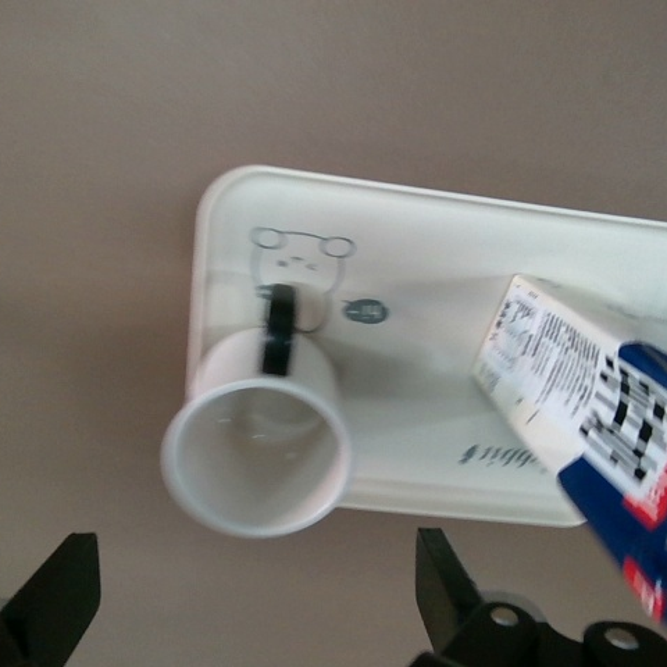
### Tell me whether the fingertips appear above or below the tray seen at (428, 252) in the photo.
below

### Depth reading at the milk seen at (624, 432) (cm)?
22.8 cm

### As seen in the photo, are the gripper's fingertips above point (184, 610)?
yes

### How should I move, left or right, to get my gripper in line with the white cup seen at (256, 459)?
left

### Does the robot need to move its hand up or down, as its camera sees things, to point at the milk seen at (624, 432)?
up

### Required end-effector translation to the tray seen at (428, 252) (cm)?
8.9 cm to the right, then 10.0 cm up, then 16.4 cm forward

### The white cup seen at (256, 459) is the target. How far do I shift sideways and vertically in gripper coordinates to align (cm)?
1.5 cm to the left, then 3.2 cm down

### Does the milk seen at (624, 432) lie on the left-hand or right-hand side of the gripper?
right

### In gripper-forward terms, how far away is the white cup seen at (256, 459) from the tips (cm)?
18.4 cm

